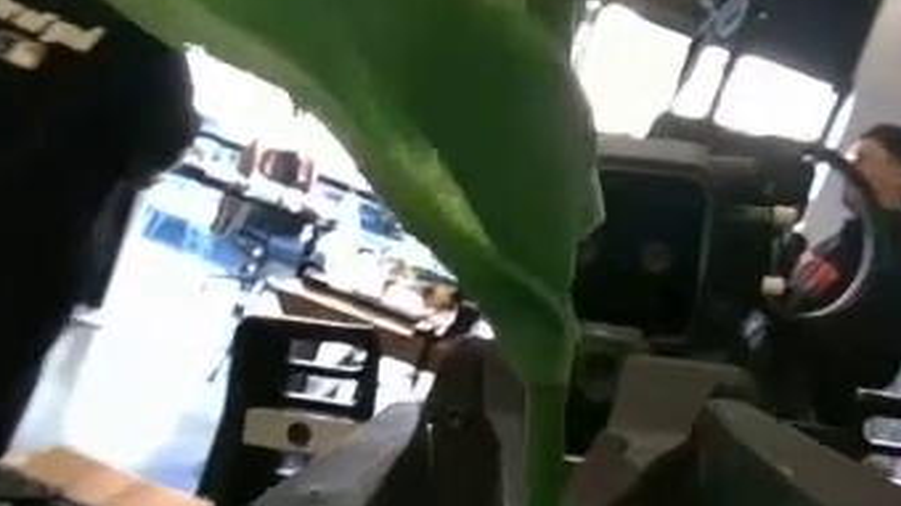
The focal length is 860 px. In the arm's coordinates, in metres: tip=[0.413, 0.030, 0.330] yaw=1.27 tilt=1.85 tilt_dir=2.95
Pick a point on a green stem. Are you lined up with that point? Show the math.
Green stem: at (547, 396)
Spot straight below the gripper: (564, 454)
Error right in the picture ≈ -0.006 m
Error up in the picture ≈ -0.007 m, ignoring height (the point only appears above the landing spot because of the viewpoint)
Picture right, in the arm's axes = (cos(yaw), sin(yaw)) = (cos(1.27), sin(1.27)) = (0.296, 0.955)
Picture up, in the arm's axes = (-sin(yaw), cos(yaw)) = (-0.955, 0.296)
Move = error right * picture right + error up * picture up = -0.006 * (0.296, 0.955) + (-0.007) * (-0.955, 0.296) = (0.005, -0.008) m
Goal = tip + move = (0.413, 0.030) + (0.005, -0.008) = (0.418, 0.022) m
Distance to move = sqrt(0.005^2 + (-0.008)^2) = 0.009 m
Lined up (within 0.02 m)? 0.009 < 0.02, so yes
